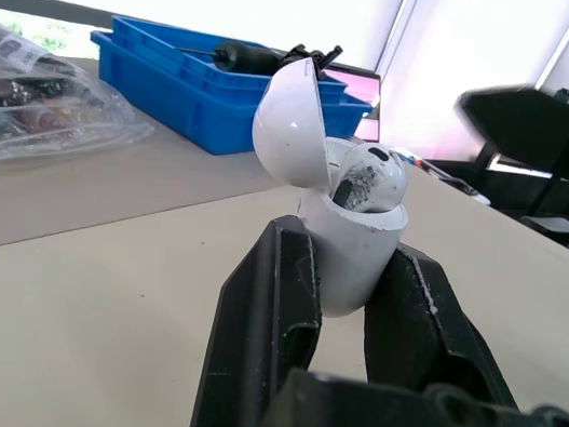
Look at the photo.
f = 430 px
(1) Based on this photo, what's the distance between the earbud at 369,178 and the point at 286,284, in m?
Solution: Roughly 0.027 m in a straight line.
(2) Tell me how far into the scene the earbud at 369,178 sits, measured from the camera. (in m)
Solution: The earbud at 369,178 sits about 0.079 m away.
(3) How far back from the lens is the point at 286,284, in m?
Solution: Depth: 0.067 m.
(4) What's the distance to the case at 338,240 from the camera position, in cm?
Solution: It's 7.8 cm away.
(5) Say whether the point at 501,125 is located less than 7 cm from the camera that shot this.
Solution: no
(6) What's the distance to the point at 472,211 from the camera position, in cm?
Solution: Around 59.6 cm.
